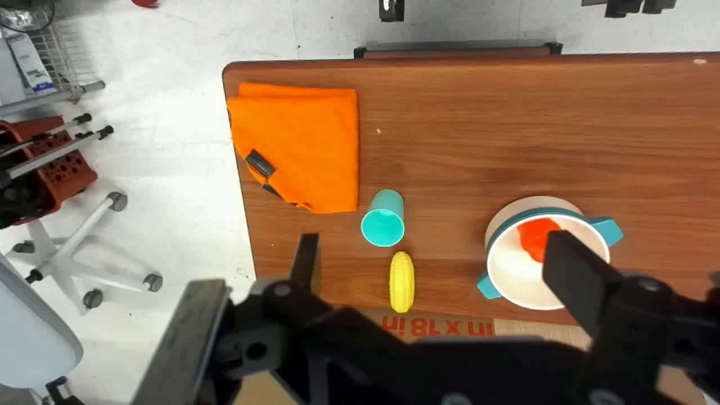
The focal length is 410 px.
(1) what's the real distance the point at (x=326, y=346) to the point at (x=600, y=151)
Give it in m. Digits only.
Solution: 0.475
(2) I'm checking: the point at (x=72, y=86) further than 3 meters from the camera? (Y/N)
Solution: N
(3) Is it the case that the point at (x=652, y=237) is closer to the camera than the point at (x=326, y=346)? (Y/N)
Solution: N
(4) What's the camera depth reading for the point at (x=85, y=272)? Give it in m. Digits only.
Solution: 1.601
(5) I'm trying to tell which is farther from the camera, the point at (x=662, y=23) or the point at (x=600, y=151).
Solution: point at (x=662, y=23)
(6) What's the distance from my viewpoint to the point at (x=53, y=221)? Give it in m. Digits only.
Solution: 1.734
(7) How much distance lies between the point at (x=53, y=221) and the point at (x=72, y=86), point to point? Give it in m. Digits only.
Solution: 0.705
